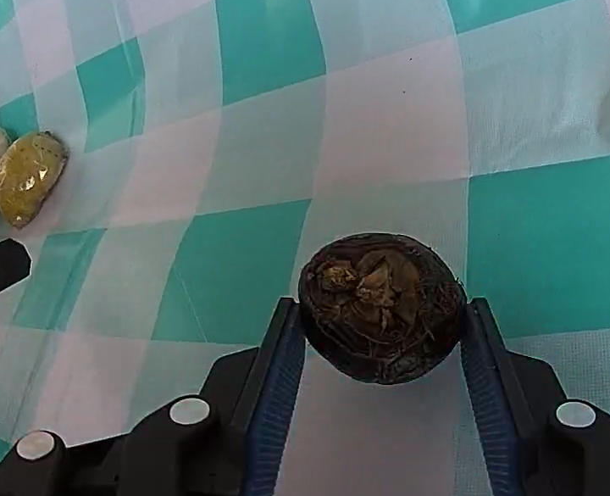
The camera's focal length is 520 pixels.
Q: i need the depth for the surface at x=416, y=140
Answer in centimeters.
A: 17.2 cm
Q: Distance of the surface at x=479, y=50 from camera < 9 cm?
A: no
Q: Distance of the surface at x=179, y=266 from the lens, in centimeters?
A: 20.0 cm
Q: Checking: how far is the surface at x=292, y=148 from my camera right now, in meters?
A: 0.201 m
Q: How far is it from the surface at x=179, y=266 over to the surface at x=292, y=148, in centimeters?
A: 6.4 cm
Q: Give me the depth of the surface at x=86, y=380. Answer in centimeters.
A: 19.1 cm
